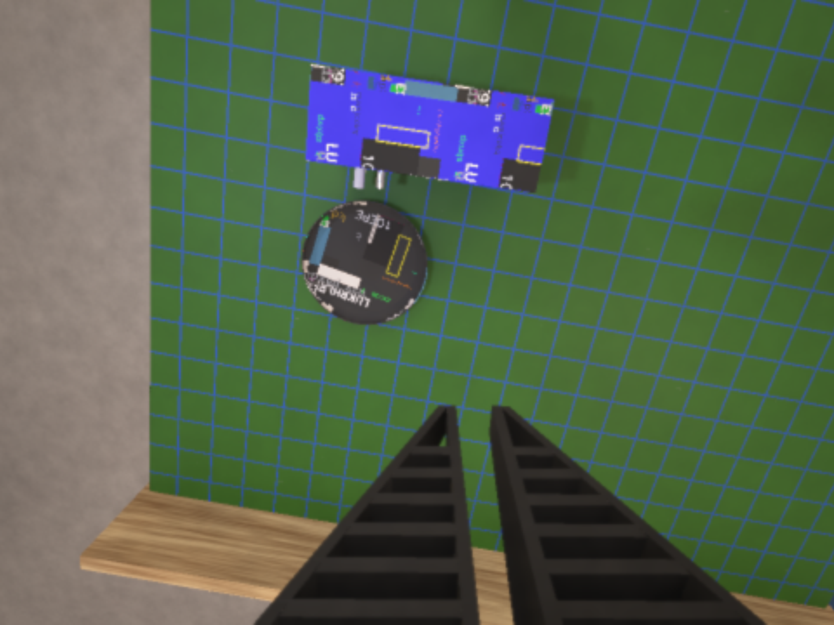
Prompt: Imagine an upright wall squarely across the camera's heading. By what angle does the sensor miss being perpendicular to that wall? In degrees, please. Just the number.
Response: 18

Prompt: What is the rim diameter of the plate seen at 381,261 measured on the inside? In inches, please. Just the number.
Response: 6

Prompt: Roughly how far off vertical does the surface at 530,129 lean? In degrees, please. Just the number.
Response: 90

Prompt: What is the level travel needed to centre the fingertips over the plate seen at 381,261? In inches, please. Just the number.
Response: 5

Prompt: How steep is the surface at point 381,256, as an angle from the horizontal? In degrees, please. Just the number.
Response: 0

